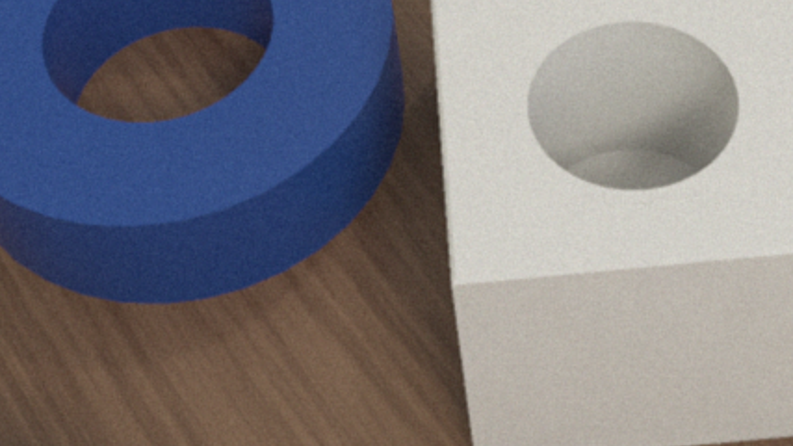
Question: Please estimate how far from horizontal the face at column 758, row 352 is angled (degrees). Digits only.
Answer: 90

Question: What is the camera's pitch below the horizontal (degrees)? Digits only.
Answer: 56

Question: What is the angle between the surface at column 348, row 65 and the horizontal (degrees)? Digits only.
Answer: 0

